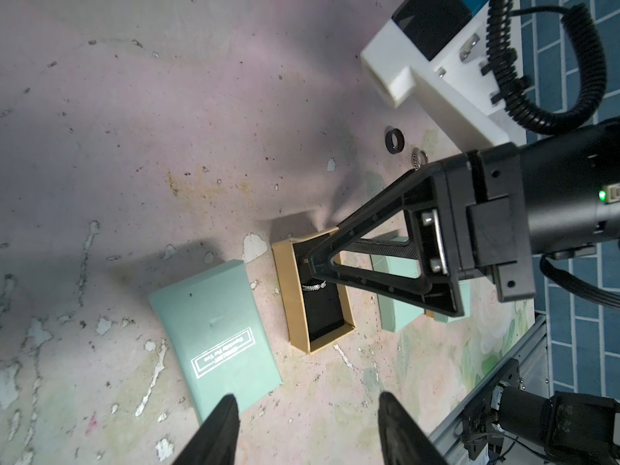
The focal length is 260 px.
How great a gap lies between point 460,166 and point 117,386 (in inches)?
7.74

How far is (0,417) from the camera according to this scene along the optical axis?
0.109m

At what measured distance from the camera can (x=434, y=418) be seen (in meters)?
0.320

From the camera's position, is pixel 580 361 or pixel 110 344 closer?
pixel 110 344

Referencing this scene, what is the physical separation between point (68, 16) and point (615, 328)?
833 mm

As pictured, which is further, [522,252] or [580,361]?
[580,361]

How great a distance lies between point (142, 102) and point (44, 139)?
48 mm

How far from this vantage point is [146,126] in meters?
0.149

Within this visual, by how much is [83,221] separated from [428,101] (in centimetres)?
18.0

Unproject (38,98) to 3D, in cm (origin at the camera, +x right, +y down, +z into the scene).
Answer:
(-12.7, -5.9, 12.4)

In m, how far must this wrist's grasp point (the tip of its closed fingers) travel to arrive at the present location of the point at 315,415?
0.146

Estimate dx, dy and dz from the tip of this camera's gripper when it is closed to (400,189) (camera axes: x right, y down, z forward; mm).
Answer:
(43, -74, 30)

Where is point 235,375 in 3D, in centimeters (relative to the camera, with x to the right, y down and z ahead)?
(-4.2, 7.6, 14.2)

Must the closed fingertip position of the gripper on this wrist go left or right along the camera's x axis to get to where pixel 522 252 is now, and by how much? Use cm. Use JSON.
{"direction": "right", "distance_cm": 8.5}

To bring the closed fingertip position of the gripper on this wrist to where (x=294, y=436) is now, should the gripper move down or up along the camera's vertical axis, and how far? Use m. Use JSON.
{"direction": "down", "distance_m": 0.095}

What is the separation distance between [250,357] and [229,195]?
97 millimetres

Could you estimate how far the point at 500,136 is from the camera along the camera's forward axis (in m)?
0.117

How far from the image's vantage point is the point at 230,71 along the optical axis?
18.0 centimetres

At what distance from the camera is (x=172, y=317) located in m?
0.127

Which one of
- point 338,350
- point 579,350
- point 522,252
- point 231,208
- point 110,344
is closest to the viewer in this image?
point 522,252

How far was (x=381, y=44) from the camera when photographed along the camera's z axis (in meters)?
0.124

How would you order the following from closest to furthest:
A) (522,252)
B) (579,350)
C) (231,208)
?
(522,252) < (231,208) < (579,350)

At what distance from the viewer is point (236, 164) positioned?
179mm

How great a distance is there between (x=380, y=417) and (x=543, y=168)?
12.0 centimetres

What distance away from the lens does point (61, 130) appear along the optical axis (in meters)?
0.128

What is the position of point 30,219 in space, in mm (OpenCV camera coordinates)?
(-130, -6, 119)
